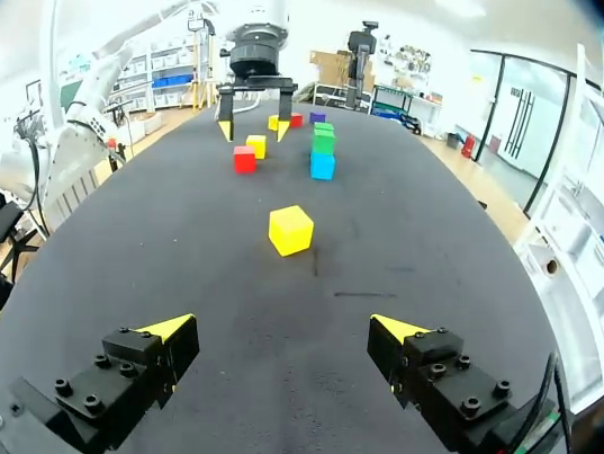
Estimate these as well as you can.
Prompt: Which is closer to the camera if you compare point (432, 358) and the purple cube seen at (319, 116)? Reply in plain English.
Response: Looking at point (432, 358) and the purple cube seen at (319, 116), what sits nearer the lens is point (432, 358).

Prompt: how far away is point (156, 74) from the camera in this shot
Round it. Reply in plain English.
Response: From the viewpoint of this photo, point (156, 74) is 352 centimeters away.

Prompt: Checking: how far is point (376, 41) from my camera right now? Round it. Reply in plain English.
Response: Relative to the camera, point (376, 41) sits at a depth of 185 centimeters.

